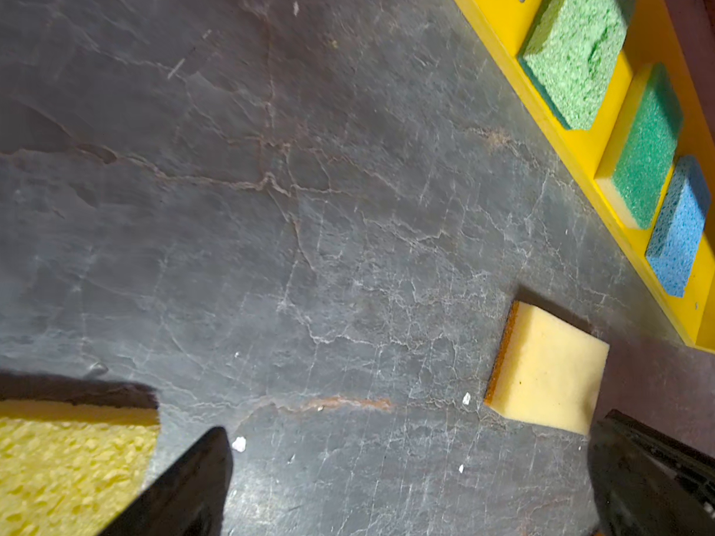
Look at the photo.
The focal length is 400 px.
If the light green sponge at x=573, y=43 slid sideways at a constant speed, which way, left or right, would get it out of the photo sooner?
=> Right.
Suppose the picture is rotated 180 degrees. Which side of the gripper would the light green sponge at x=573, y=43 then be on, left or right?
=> Left.
